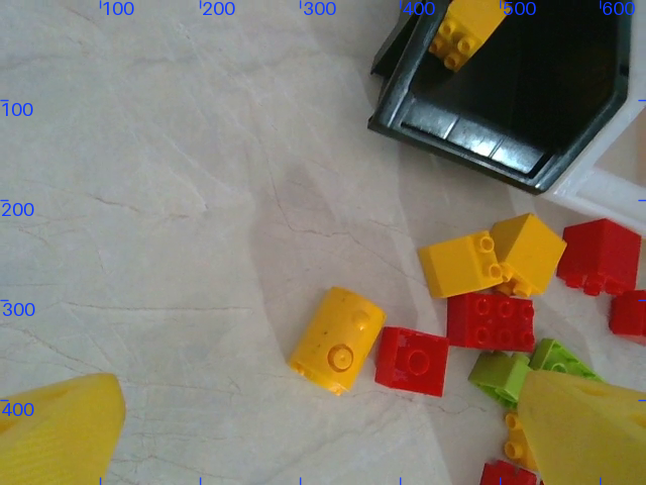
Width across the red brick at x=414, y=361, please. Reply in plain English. Somewhere near 3.7 centimetres.
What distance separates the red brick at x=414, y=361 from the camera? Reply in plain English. It's 21.2 centimetres away.
